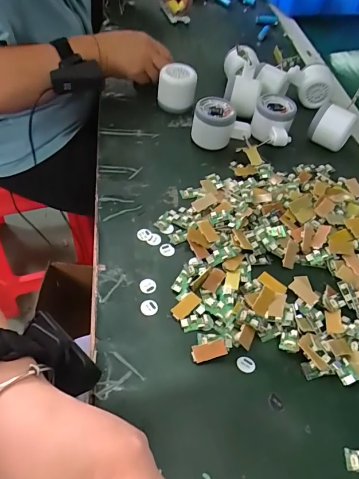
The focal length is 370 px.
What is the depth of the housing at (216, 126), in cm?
54.8
